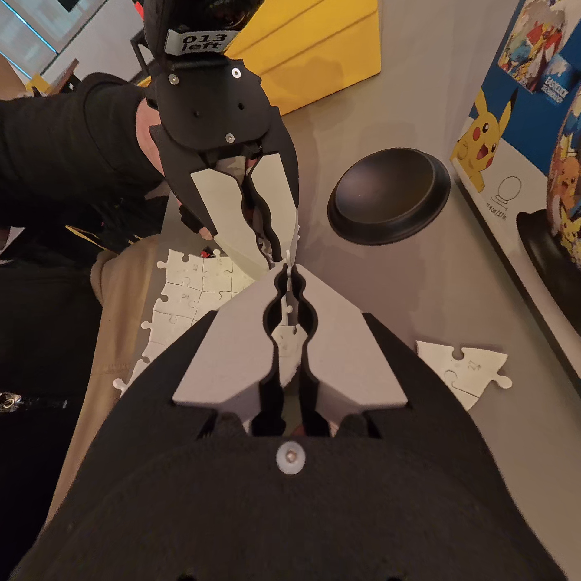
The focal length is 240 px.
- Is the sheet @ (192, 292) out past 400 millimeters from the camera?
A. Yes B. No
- B. No
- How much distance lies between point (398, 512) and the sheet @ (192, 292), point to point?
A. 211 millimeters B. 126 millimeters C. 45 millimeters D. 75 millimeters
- A. 211 millimeters
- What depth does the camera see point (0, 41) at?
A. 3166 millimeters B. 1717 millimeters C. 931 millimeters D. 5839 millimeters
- A. 3166 millimeters
